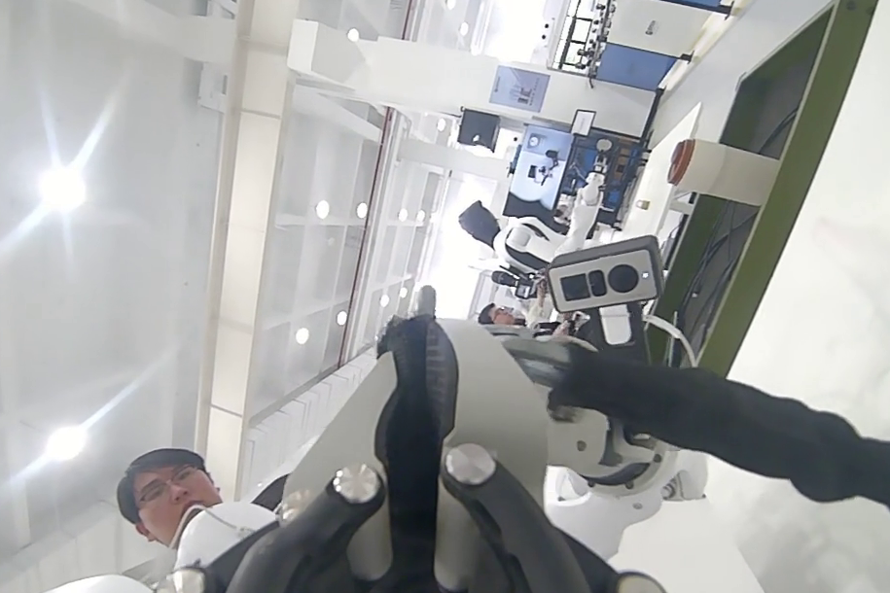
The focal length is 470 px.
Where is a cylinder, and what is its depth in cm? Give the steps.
Pixel: (711, 168)
Opposite edges: (718, 196), (727, 146)
Size in the image = sqrt((727 - 718)^2 + (196 - 146)^2) = 51 px
True size: about 7.5 cm
Distance from the camera = focal length * true size / size in the image = 470 * 7.5 / 51 = 69.1 cm
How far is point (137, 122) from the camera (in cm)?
337.6
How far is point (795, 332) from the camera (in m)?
0.431
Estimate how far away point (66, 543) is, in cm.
379.4
